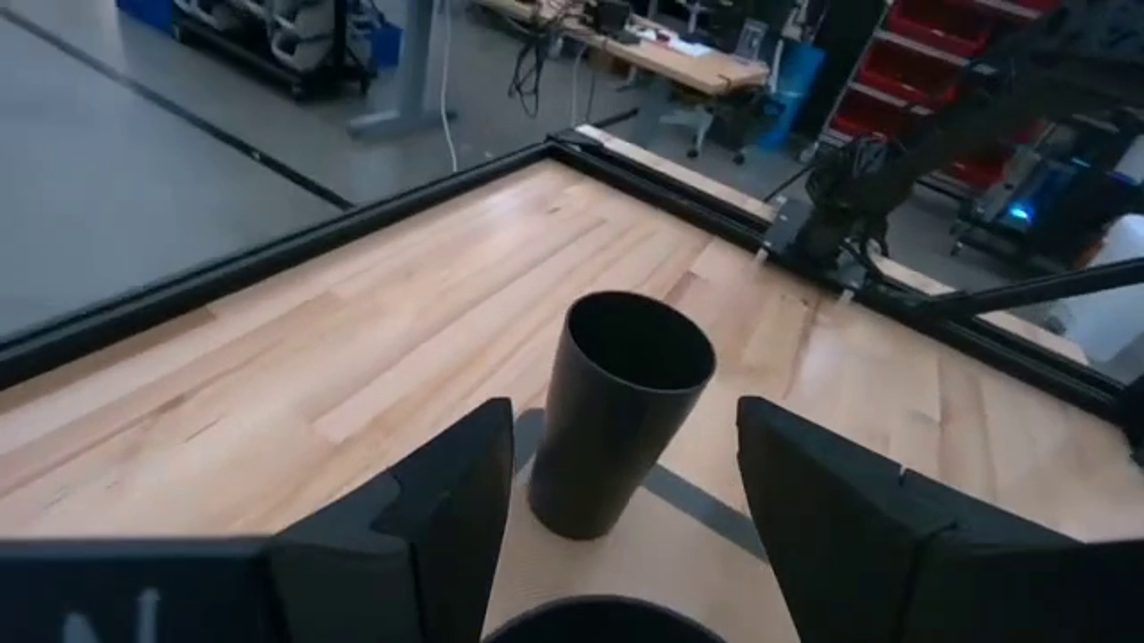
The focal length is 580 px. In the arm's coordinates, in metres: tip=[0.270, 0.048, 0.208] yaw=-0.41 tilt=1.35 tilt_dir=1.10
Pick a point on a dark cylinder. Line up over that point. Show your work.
Dark cylinder: at (590, 447)
Spot straight below the gripper: below the picture
Error right in the picture ≈ 0.034 m
Error up in the picture ≈ 0.124 m
Picture right, in the arm's axes = (cos(yaw), sin(yaw)) = (cos(-0.41), sin(-0.41)) = (0.917, -0.399)
Picture up, in the arm's axes = (-sin(yaw), cos(yaw)) = (0.399, 0.917)
Move = error right · picture right + error up · picture up = 0.034 · (0.917, -0.399) + 0.124 · (0.399, 0.917) = (0.081, 0.100) m
New position = tip + move = (0.270, 0.048) + (0.081, 0.100) = (0.351, 0.148) m
Length of the move = √(0.081² + 0.100²) = 0.129 m
Lined up before moving (within 0.02 m)? 0.129 ≥ 0.02, so no
